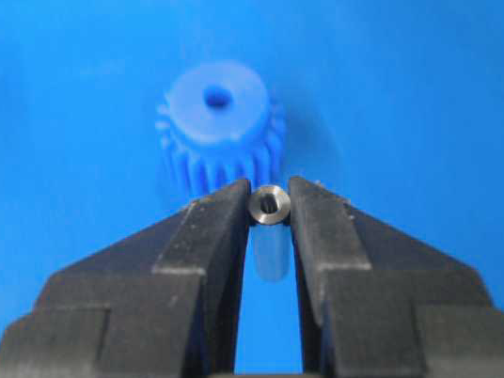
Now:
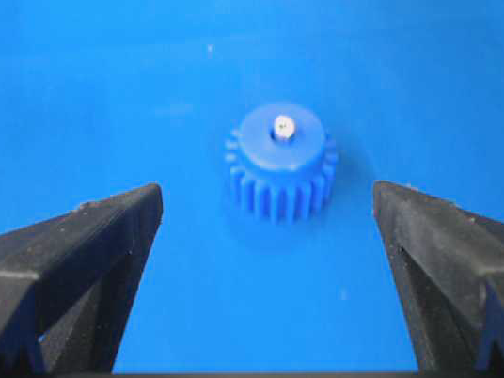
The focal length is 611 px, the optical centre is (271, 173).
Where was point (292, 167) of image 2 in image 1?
[231, 140]
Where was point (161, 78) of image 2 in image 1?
[85, 32]
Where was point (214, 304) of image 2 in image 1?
hidden
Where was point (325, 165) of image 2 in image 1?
[270, 133]
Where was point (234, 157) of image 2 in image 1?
[167, 128]
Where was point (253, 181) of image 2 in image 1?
[186, 157]
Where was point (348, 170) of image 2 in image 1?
[299, 135]
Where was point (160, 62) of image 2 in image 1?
[84, 12]
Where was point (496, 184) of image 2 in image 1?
[465, 145]
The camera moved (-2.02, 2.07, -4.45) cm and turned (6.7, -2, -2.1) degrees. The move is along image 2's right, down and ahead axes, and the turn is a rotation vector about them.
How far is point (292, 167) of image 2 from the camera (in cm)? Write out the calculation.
Match in image 1: (231, 140)
Lens distortion: small
With the camera's turn undone = (231, 140) rotated by (-6.7, 2, 2.1) degrees = (252, 210)
Parallax in y = 210 − 167 = 43 px
Pixels from centre = 210 − 173 = 37 px
Depth = (focal length × move down − pixels from centre × move ahead) ÷ parallax = (611 × 2.07 − 37 × (-4.45)) ÷ 43 = (1264.77 − (-164.65)) ÷ 43 = 1429.42 ÷ 43 = 33.2 cm
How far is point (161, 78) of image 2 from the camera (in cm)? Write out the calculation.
Match in image 1: (85, 32)
Lens distortion: small
With the camera's turn undone = (85, 32) rotated by (-6.7, 2, 2.1) degrees = (115, 101)
Parallax in x = 115 − 161 = -46 px
Pixels from centre = 115 − 271 = -156 px
Depth = (focal length × move right − pixels from centre × move ahead) ÷ parallax = (611 × (-2.02) − (-156) × (-4.45)) ÷ (-46) = (-1234.22 − 694.2) ÷ (-46) = -1928.42 ÷ (-46) = 41.9 cm
